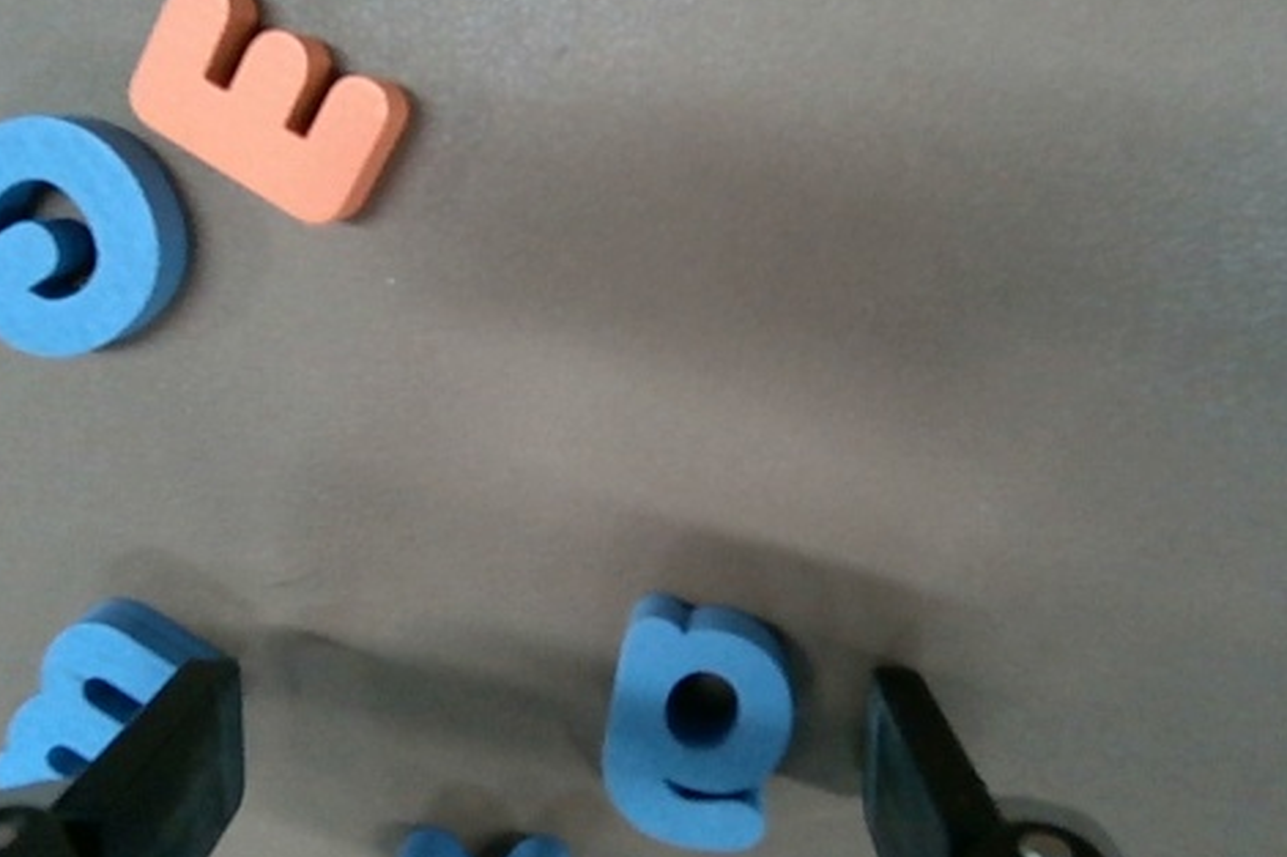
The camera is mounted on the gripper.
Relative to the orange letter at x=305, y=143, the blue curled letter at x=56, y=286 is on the left in the image.
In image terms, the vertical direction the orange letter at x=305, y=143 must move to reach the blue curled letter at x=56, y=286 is down.
